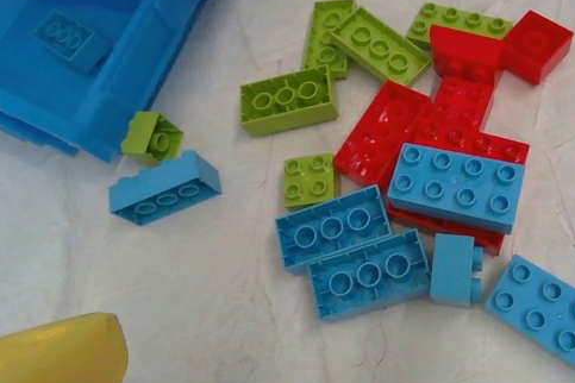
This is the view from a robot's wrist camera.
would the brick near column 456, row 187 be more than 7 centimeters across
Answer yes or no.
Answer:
No
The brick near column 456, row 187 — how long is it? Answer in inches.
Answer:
~2.5 inches
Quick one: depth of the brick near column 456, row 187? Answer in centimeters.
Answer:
~23.3 centimeters
